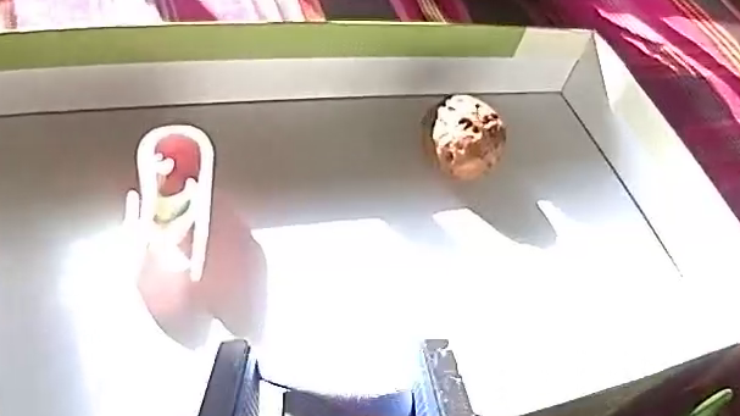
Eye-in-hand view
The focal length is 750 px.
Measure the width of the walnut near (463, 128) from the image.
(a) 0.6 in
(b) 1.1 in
(b) 1.1 in
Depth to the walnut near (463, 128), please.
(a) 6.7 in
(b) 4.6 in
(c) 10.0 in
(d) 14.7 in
(c) 10.0 in
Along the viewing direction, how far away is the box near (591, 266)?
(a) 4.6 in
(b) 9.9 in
(b) 9.9 in
